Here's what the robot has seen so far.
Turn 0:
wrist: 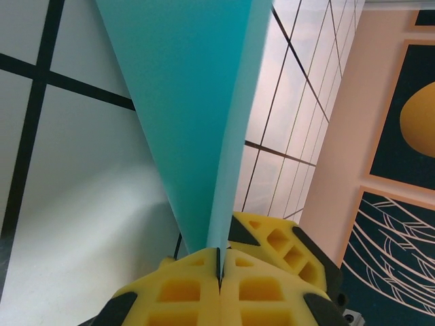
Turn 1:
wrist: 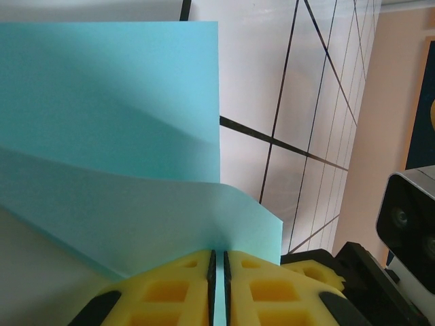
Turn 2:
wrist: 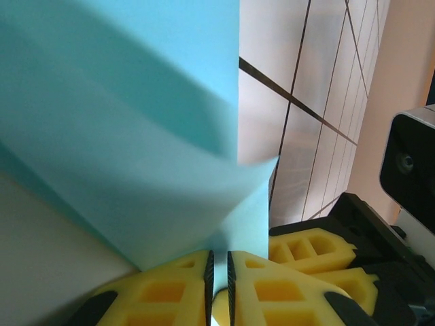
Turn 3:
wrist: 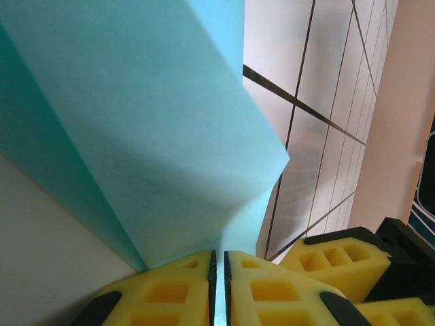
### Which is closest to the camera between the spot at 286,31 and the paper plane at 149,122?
the paper plane at 149,122

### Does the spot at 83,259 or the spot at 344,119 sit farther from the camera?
the spot at 344,119

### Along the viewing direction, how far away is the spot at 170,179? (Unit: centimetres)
approx. 8.2 cm

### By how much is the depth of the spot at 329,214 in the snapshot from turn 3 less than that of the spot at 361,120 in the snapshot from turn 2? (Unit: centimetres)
20.6 cm

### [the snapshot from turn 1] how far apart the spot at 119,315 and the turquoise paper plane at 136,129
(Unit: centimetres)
approx. 5.2 cm

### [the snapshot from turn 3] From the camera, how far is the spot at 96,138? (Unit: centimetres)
approx. 6.1 cm

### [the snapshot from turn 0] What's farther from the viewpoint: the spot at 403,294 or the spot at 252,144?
the spot at 403,294

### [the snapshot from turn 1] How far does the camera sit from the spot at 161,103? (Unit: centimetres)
approx. 9.0 cm

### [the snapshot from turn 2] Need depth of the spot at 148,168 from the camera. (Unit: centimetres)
approx. 6.8 cm

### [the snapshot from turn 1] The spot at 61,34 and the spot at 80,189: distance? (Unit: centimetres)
approx. 3.9 cm

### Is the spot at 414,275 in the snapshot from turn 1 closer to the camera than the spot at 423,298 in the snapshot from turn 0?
yes

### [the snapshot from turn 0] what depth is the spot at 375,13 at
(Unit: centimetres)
approx. 63.4 cm

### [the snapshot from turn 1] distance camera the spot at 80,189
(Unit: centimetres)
approx. 7.4 cm

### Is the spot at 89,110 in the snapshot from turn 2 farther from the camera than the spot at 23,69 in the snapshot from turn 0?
no

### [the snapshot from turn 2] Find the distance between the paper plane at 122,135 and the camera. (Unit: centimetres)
approx. 6.0 cm

